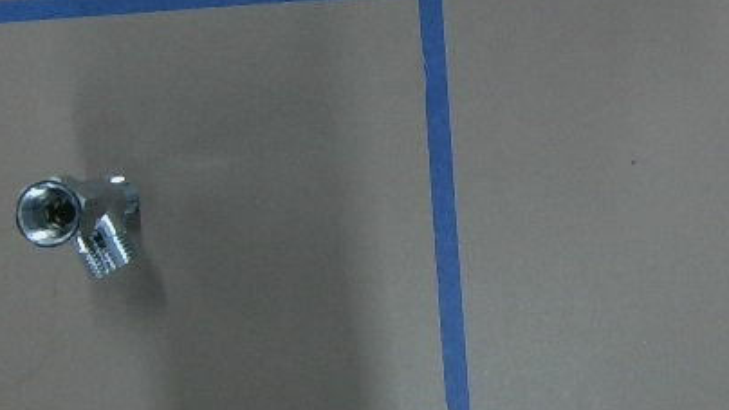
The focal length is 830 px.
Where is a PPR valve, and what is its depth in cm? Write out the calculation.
Pixel: (62, 210)
Edges: (18, 226), (130, 226)
Span in pixels = 130 - 18 = 112 px
Physical span ≈ 4.4 cm
Distance = focal length * physical span / span in pixels = 830 * 4.4 / 112 = 32.6 cm
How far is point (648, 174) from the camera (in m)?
0.359
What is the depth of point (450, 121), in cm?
35.8
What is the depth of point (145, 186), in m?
0.359
